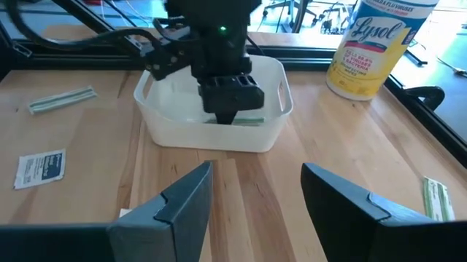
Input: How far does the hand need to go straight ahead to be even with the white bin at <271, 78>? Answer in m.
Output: 0.309 meters
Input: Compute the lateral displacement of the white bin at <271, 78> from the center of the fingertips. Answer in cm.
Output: right: 4.5 centimeters
